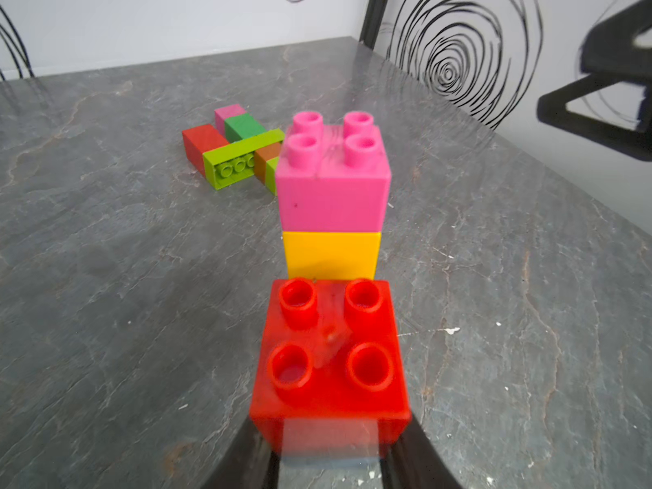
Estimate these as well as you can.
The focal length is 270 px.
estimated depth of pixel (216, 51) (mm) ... 459
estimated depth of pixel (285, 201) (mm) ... 76
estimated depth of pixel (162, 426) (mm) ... 172
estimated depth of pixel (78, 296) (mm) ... 205
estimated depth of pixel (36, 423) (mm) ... 161
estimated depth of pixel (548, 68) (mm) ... 476
